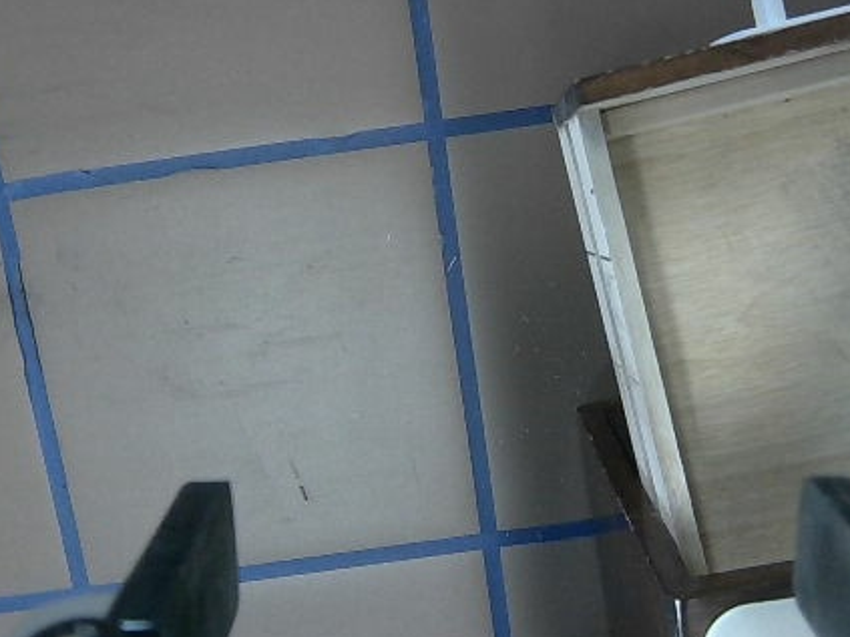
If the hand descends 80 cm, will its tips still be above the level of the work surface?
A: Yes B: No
B
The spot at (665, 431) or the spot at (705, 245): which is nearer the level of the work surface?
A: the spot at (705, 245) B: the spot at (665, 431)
A
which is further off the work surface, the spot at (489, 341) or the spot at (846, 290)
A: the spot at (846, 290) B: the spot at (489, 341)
A
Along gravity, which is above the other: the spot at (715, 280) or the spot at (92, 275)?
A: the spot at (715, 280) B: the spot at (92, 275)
A
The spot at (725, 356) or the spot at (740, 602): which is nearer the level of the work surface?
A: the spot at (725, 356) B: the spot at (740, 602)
A
